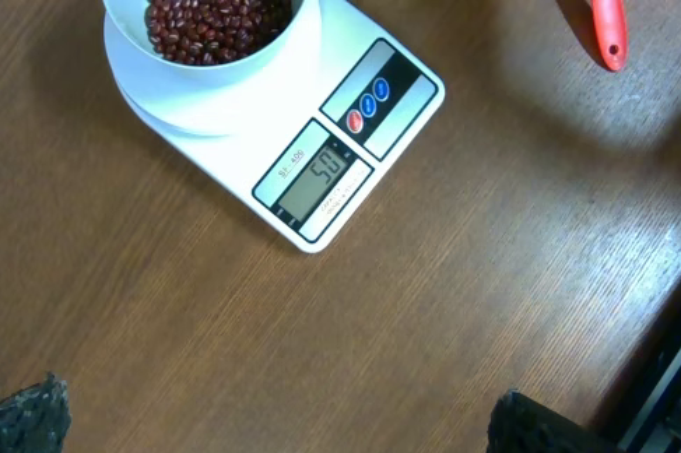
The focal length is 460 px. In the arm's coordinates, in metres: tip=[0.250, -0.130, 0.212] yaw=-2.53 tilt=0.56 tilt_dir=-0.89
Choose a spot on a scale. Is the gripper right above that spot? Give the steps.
Scale: at (295, 133)
Spot straight below the gripper: (299, 333)
Error right in the picture ≈ -0.002 m
Error up in the picture ≈ 0.135 m
Picture right, in the arm's axes = (cos(yaw), sin(yaw)) = (cos(-2.53), sin(-2.53)) = (-0.819, -0.574)
Picture up, in the arm's axes = (-sin(yaw), cos(yaw)) = (0.574, -0.819)
Move = error right × picture right + error up × picture up = -0.002 × (-0.819, -0.574) + 0.135 × (0.574, -0.819) = (0.079, -0.109) m
Goal = tip + move = (0.250, -0.130) + (0.079, -0.109) = (0.329, -0.239) m
Length of the move = √(0.079² + (-0.109)²) = 0.135 m
Lined up (within 0.02 m)? 0.135 ≥ 0.02, so no
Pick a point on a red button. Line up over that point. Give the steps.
Red button: at (355, 119)
Spot straight below the gripper: (299, 333)
Error right in the picture ≈ 0.039 m
Error up in the picture ≈ 0.146 m
Picture right, in the arm's axes = (cos(yaw), sin(yaw)) = (cos(-2.53), sin(-2.53)) = (-0.819, -0.574)
Picture up, in the arm's axes = (-sin(yaw), cos(yaw)) = (0.574, -0.819)
Move = error right × picture right + error up × picture up = 0.039 × (-0.819, -0.574) + 0.146 × (0.574, -0.819) = (0.052, -0.142) m
Goal = tip + move = (0.250, -0.130) + (0.052, -0.142) = (0.302, -0.272) m
Length of the move = √(0.052² + (-0.142)²) = 0.151 m
Lined up before moving (within 0.02 m)? 0.151 ≥ 0.02, so no
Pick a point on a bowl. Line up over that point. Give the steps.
Bowl: at (132, 21)
Spot straight below the gripper: (299, 333)
Error right in the picture ≈ -0.098 m
Error up in the picture ≈ 0.187 m
Picture right, in the arm's axes = (cos(yaw), sin(yaw)) = (cos(-2.53), sin(-2.53)) = (-0.819, -0.574)
Picture up, in the arm's axes = (-sin(yaw), cos(yaw)) = (0.574, -0.819)
Move = error right × picture right + error up × picture up = -0.098 × (-0.819, -0.574) + 0.187 × (0.574, -0.819) = (0.188, -0.097) m
Goal = tip + move = (0.250, -0.130) + (0.188, -0.097) = (0.438, -0.227) m
Length of the move = √(0.188² + (-0.097)²) = 0.212 m
Lined up before moving (within 0.02 m)? 0.212 ≥ 0.02, so no
